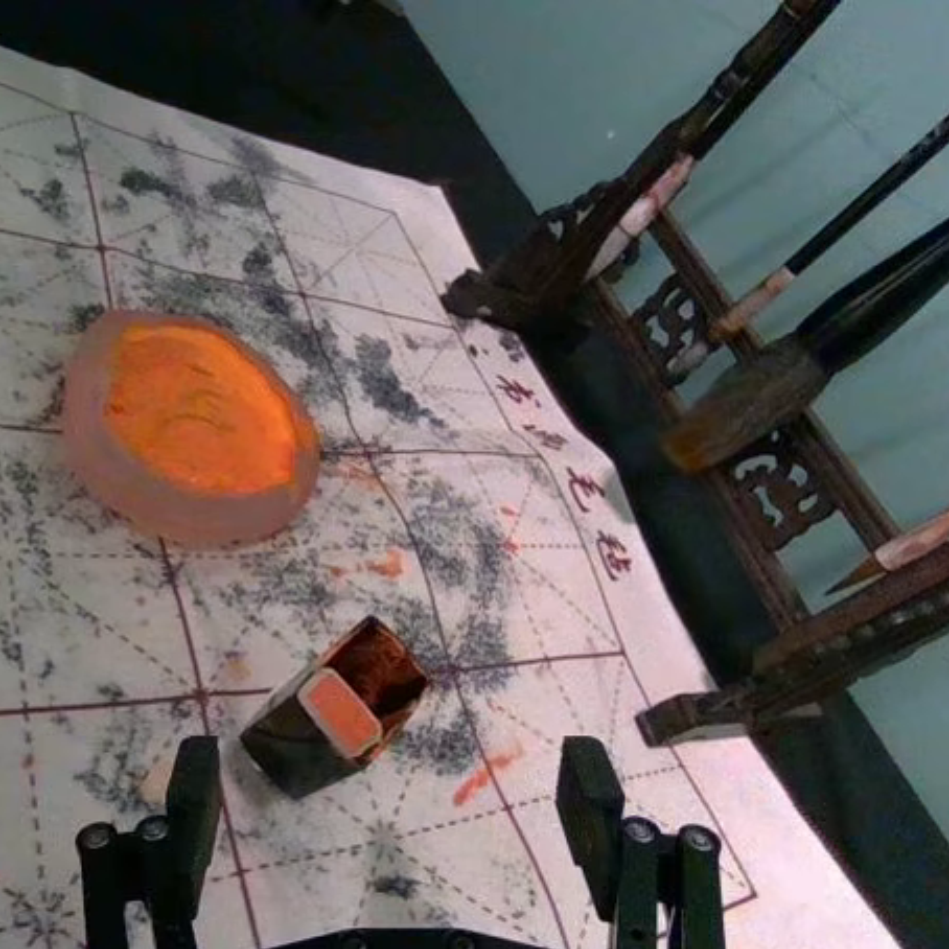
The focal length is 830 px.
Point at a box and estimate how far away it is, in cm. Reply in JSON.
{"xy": [327, 722], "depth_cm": 18.8}
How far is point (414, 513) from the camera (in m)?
0.332
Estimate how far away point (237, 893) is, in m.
0.213
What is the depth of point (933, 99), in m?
0.418
